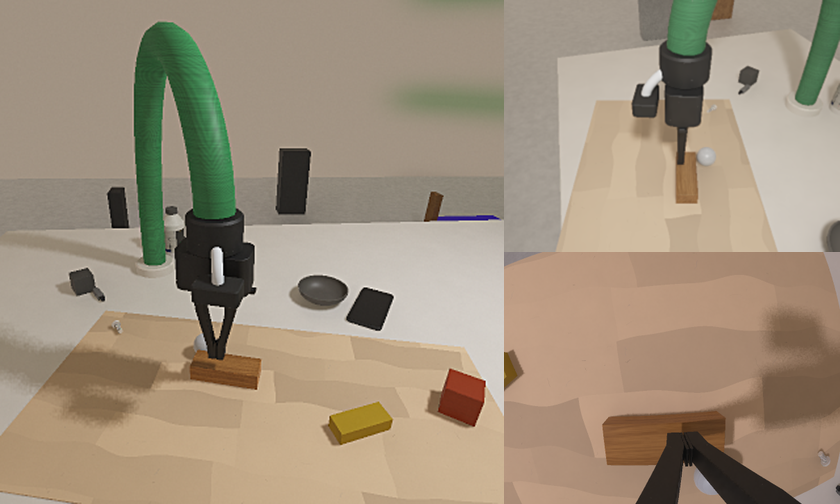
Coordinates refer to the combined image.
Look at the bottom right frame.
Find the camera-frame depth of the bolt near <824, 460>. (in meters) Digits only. 0.205
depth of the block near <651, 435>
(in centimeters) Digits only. 16.1
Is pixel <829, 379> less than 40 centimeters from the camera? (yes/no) yes
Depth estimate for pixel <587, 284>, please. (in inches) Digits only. 6.8
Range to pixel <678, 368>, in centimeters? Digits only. 18.7
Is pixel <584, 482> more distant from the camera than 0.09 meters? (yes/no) yes
